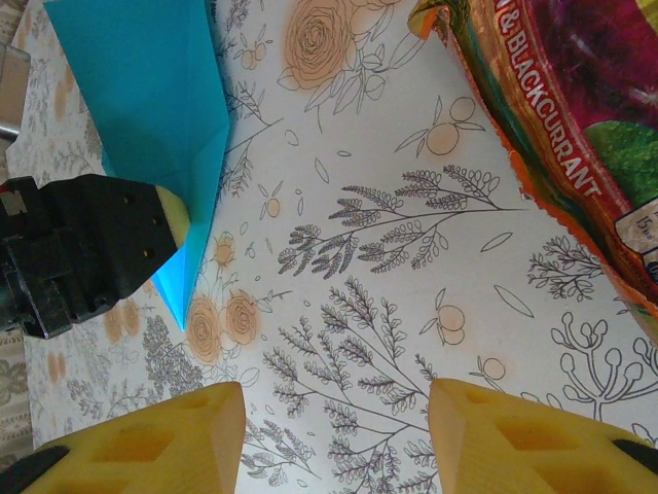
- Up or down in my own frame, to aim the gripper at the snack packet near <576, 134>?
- up
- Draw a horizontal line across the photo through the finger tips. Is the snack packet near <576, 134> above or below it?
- above
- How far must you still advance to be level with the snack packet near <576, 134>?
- roughly 0.7 in
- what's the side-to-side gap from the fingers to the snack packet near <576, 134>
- 2.0 in right
